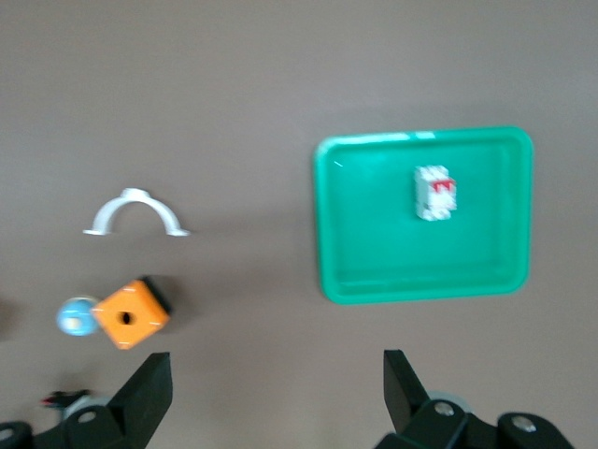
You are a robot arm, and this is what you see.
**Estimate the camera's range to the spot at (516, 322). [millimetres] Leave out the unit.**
615

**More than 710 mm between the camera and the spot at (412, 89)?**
no

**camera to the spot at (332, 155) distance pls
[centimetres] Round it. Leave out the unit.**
56

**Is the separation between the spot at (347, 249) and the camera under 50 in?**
yes

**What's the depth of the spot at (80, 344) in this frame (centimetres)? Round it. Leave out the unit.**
61

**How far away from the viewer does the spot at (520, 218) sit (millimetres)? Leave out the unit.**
565

